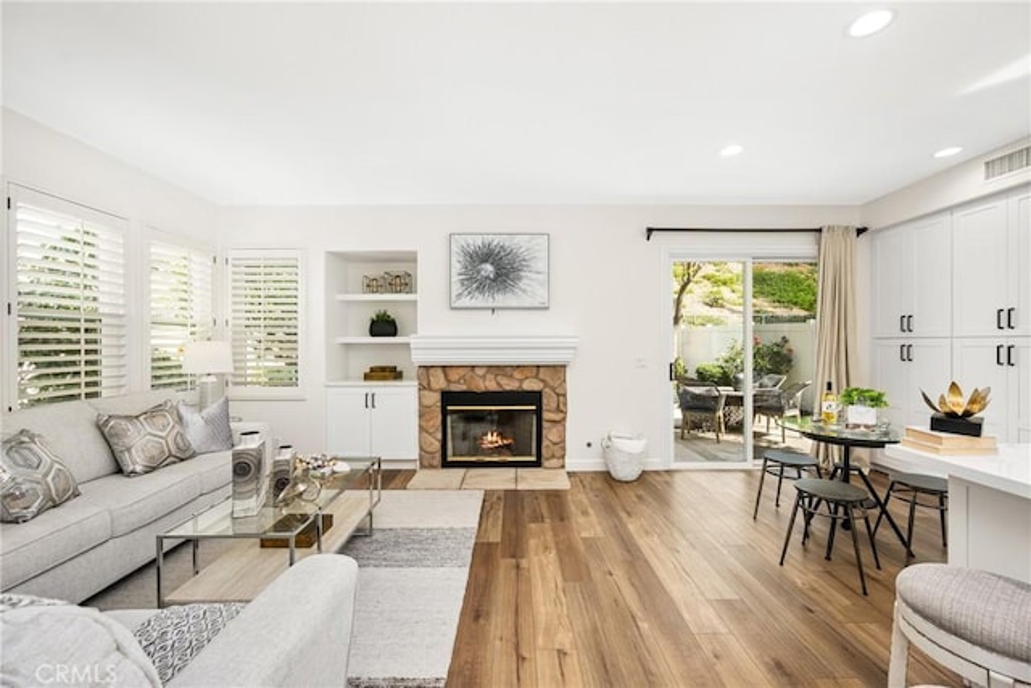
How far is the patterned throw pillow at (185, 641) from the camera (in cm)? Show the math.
Endpoints: (159, 678), (244, 603)
Physical span ≈ 27.8 cm
Apparent span = √((244 - 159)² + (678 - 603)²) = 113 px
Focal length ≈ 440 px
Depth = focal length · physical span / apparent span = 440 · 27.8 / 113 = 108.2 cm
